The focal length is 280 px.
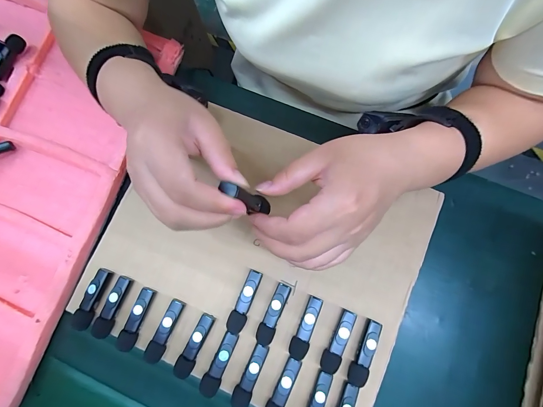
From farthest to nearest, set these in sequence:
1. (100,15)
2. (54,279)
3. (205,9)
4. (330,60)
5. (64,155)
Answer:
(205,9) → (64,155) → (54,279) → (100,15) → (330,60)

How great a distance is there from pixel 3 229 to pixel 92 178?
12.5cm

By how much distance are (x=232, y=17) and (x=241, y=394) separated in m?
0.376

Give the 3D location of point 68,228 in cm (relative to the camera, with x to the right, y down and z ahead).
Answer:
(-24.5, 3.0, 33.7)

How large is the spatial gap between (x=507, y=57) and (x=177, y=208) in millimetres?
292

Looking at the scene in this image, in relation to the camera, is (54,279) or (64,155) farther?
(64,155)

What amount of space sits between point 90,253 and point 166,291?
11.6 cm

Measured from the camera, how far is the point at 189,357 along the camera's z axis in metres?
0.291

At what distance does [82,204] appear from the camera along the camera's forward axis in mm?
343

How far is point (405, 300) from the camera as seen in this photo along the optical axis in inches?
12.00

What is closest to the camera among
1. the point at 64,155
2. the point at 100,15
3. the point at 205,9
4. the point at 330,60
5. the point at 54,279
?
the point at 330,60

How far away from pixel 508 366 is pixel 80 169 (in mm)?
558

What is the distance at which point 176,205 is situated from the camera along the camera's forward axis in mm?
175

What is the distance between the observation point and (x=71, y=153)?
0.357 m

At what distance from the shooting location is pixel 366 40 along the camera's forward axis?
0.762 feet

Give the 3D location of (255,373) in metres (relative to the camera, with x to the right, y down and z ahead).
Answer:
(-0.016, 0.175, 0.286)

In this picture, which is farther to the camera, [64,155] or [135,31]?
[64,155]

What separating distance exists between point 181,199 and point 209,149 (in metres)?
0.044

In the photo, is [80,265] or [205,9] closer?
[80,265]

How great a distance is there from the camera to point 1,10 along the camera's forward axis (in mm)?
403

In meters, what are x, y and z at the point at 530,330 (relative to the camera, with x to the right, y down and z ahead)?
(0.296, 0.146, 0.319)

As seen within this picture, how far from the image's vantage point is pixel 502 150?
0.888 feet

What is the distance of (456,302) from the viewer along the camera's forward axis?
33.1 cm
